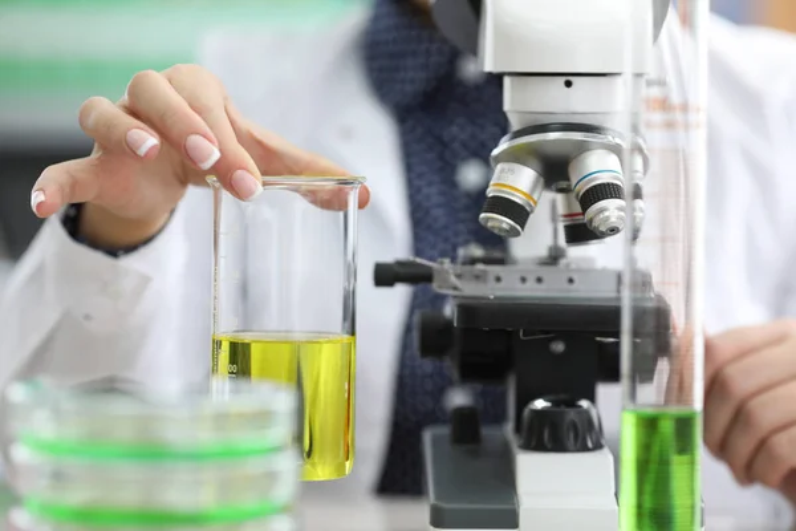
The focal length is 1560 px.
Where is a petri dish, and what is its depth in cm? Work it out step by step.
Position in the image: (155, 483)
Endpoints: (15, 483), (299, 483)
Span in pixels = 299 - 15 = 284 px
Actual span ~ 9.2 cm
Distance from the camera = focal length * actual span / span in pixels = 1560 * 9.2 / 284 = 50.5 cm
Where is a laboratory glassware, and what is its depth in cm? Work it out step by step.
Position in the image: (292, 304)
Endpoints: (273, 177), (319, 479)
Span in pixels = sqrt((319 - 273)**2 + (479 - 177)**2) = 305 px
Actual span ~ 13.9 cm
Distance from the camera = focal length * actual span / span in pixels = 1560 * 13.9 / 305 = 71.1 cm
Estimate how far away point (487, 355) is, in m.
0.815
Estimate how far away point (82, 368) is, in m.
1.016
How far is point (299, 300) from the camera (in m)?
0.710
